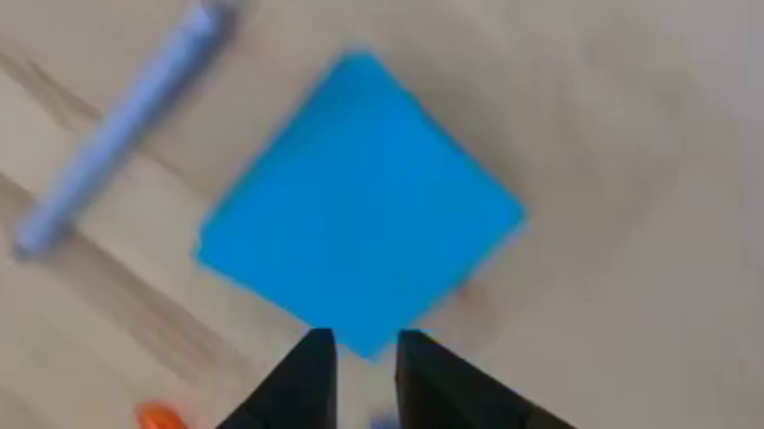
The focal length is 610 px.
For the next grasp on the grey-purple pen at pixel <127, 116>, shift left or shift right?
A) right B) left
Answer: B) left
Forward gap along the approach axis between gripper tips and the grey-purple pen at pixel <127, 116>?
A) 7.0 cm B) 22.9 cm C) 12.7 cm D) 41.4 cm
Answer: C) 12.7 cm
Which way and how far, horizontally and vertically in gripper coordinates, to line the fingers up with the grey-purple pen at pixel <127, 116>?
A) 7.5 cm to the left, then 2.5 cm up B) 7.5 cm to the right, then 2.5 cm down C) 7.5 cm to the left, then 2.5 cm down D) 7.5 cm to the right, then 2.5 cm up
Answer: A) 7.5 cm to the left, then 2.5 cm up
